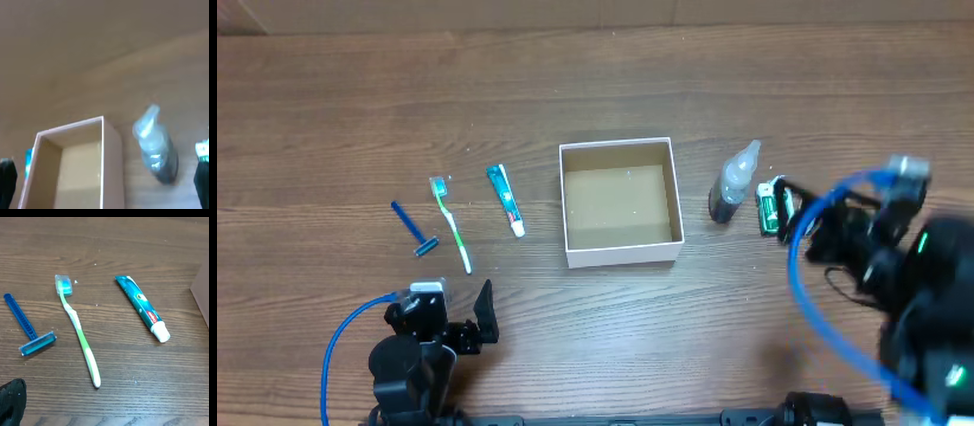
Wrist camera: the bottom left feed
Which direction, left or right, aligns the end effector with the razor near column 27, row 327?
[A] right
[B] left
B
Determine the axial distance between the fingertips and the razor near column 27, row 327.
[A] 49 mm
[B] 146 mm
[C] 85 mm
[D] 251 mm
B
